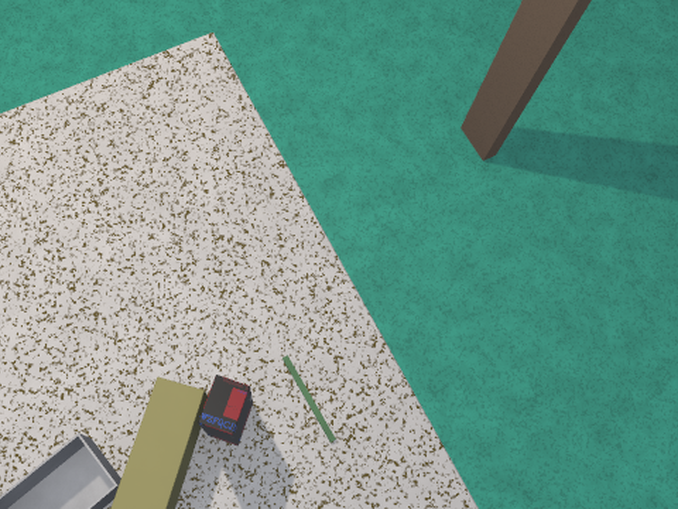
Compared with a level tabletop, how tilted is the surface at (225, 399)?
around 0°

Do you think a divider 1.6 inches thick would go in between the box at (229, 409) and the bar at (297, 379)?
yes

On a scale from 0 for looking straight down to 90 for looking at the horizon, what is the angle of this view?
around 22°

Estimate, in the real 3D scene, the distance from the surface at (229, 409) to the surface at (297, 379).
around 6.9 inches

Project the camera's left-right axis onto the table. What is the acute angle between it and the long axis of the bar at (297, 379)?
around 59°

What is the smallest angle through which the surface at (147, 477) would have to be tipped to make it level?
around 0°

